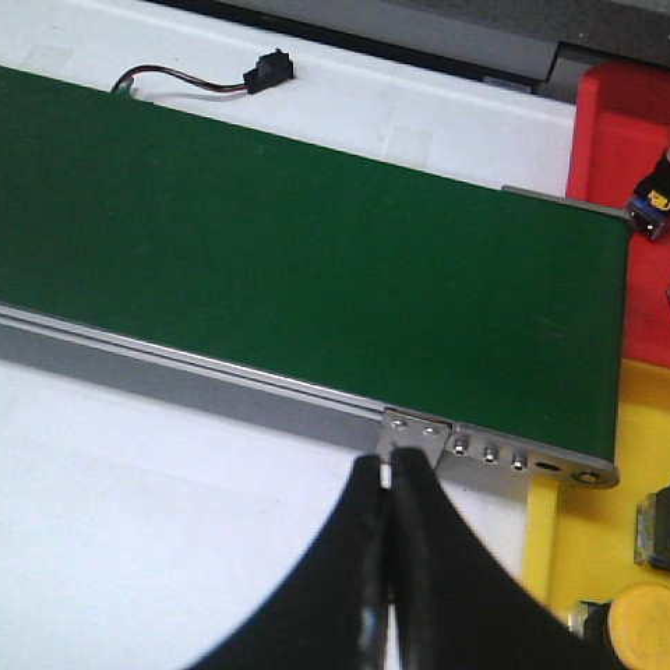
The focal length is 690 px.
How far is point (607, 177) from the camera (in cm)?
50.4
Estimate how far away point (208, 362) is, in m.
0.329
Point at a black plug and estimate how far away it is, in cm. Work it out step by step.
Position in the image: (274, 69)
Opposite edges: (244, 82), (291, 60)
Size in pixels = √((291 − 244)² + (82 − 60)²) = 52 px
Physical size ≈ 4.0 cm
Distance from the camera = focal length × physical size / size in pixels = 690 × 4.0 / 52 = 53.1 cm
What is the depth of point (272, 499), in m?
0.367
